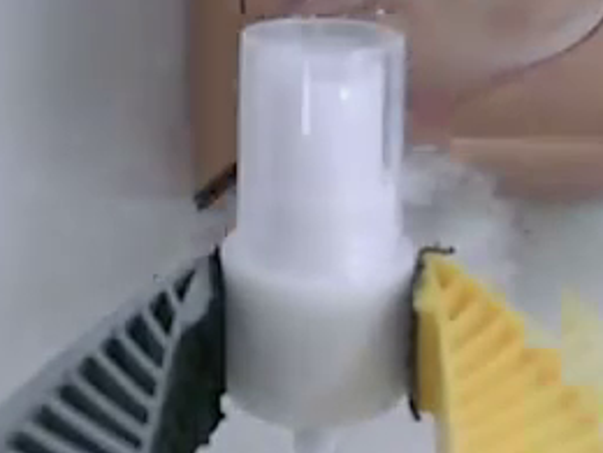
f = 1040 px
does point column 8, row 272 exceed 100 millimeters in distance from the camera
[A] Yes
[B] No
[A]
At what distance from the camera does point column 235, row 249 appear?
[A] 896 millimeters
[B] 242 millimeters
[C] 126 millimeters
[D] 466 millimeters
[C]
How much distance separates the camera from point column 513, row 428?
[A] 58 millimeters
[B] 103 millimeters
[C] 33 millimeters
[B]
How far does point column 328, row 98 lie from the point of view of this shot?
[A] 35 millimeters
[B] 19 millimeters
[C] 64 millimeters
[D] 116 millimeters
[D]
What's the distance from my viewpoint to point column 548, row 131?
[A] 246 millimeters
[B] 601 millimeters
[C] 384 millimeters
[A]
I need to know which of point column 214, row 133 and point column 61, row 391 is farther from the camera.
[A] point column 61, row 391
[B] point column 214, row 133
[B]
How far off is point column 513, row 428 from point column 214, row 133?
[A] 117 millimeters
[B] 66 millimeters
[A]
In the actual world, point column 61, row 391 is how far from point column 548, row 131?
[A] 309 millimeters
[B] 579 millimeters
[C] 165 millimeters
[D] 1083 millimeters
[C]
